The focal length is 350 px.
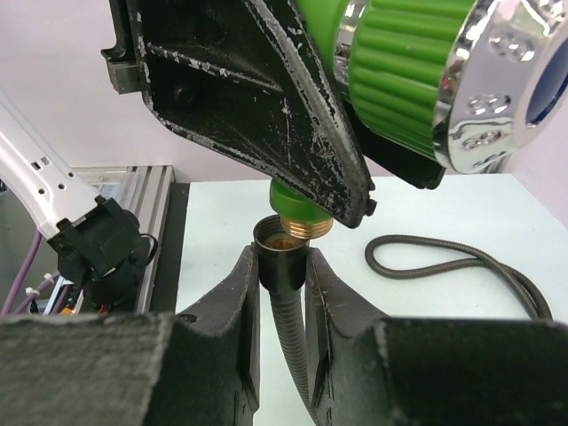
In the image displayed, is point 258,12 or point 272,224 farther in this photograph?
point 272,224

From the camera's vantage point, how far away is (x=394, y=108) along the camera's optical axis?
6.1 cm

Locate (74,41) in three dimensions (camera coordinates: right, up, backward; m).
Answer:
(-0.337, 0.275, -0.542)

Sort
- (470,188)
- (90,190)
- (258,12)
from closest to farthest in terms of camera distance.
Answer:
(258,12)
(90,190)
(470,188)

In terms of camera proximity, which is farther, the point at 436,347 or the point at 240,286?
the point at 240,286

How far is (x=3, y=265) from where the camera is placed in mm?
514

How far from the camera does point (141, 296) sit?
473 millimetres

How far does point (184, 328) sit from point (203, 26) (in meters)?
0.090

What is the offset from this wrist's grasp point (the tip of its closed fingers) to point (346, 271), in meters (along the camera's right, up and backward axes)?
(0.092, -0.069, -0.388)

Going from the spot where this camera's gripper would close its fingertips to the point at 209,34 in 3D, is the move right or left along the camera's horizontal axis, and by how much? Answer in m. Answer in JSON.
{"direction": "left", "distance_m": 0.021}

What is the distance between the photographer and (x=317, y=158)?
3.22 inches

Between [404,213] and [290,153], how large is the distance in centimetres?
59.9

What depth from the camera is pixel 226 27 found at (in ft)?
0.292

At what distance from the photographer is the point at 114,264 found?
399 mm

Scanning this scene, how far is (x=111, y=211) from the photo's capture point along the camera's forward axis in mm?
397

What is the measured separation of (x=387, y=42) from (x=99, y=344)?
60 millimetres

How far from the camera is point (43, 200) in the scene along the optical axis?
0.354m

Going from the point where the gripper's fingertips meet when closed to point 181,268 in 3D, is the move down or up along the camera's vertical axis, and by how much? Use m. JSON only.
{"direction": "down", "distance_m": 0.063}

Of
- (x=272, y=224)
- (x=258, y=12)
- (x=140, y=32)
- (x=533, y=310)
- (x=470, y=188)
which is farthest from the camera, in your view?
(x=470, y=188)

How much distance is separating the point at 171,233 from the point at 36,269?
0.197 m

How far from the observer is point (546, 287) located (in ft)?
1.759

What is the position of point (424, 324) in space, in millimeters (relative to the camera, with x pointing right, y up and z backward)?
(14, -11, -34)

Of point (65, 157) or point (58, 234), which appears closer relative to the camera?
point (58, 234)

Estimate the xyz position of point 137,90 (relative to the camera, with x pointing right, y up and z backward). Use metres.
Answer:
(-0.051, 0.042, -0.116)

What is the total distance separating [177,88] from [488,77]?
9.2 centimetres

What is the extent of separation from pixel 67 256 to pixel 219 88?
0.359 meters

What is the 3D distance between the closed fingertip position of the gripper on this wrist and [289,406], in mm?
310
